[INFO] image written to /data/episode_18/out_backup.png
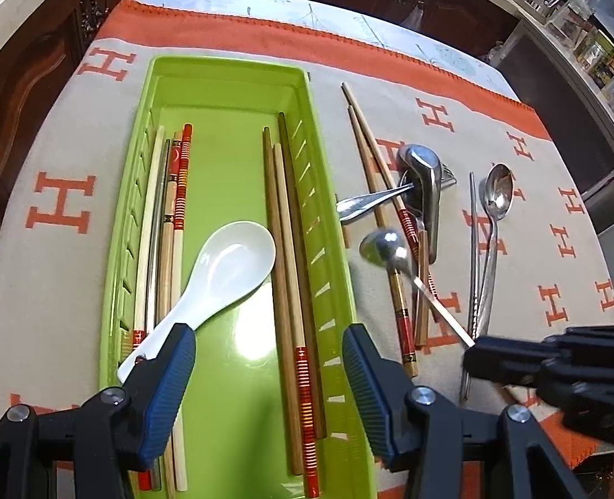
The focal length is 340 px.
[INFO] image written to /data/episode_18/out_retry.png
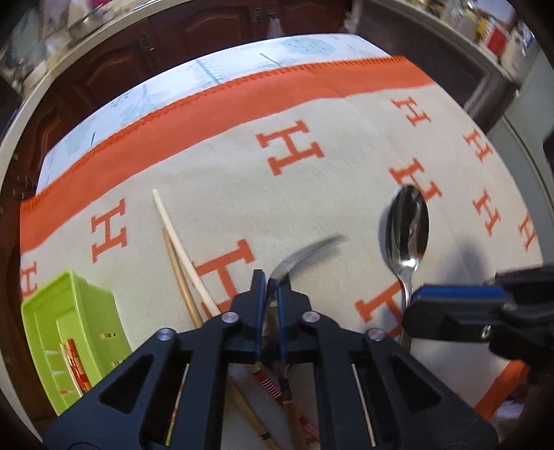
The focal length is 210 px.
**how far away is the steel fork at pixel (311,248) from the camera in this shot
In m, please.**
Approximately 0.136 metres.

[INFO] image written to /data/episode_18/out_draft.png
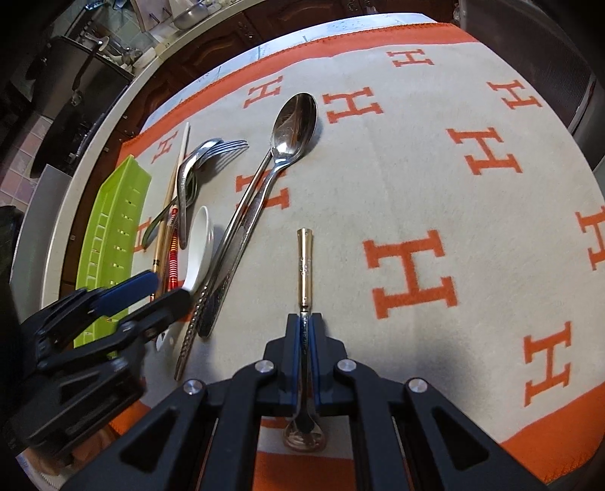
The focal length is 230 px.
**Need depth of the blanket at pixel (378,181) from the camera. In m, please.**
Approximately 0.136 metres.

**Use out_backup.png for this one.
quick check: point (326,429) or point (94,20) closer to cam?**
Point (326,429).

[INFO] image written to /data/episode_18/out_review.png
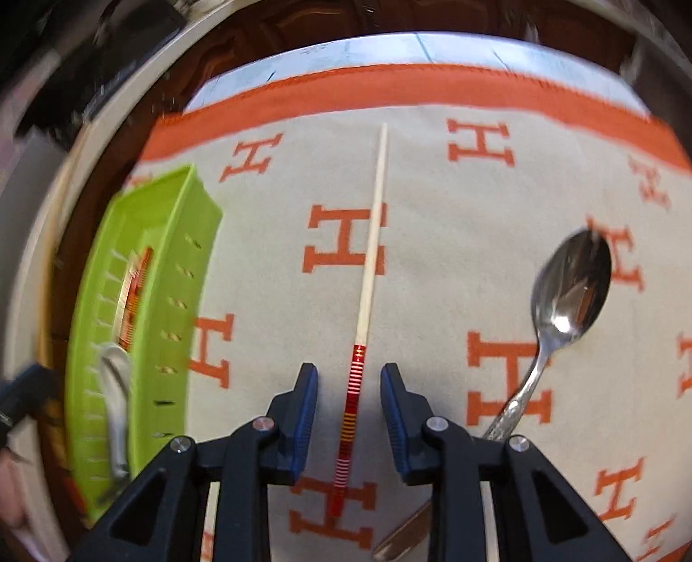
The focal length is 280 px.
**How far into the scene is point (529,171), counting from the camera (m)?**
Approximately 0.142 metres.

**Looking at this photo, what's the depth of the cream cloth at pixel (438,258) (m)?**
Approximately 0.138 metres.

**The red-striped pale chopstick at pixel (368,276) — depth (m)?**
Approximately 0.144 metres.

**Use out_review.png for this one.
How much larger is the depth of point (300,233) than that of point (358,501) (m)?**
Approximately 0.058 metres.

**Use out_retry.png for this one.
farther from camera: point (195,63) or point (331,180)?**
Point (195,63).

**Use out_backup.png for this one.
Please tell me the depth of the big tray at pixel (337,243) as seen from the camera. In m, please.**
Approximately 0.178 metres.

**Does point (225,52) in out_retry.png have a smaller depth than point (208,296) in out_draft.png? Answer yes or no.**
No.

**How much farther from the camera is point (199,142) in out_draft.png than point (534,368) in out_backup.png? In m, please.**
0.100 metres.

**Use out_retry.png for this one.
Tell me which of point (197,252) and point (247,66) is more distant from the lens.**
Point (247,66).

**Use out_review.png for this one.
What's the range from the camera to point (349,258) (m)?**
Approximately 0.150 metres.

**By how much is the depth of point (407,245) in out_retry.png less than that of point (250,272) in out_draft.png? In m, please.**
0.032 metres.

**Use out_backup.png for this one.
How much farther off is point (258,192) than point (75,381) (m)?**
Approximately 0.088 metres.

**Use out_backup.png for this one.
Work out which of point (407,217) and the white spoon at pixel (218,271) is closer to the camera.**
The white spoon at pixel (218,271).

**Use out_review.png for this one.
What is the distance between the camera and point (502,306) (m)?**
Approximately 0.122 metres.

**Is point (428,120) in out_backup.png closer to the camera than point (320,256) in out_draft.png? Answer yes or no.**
No.

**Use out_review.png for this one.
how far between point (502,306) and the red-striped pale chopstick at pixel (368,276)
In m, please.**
Approximately 0.071 metres.

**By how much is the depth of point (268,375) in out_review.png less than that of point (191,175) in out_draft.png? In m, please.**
0.047 metres.

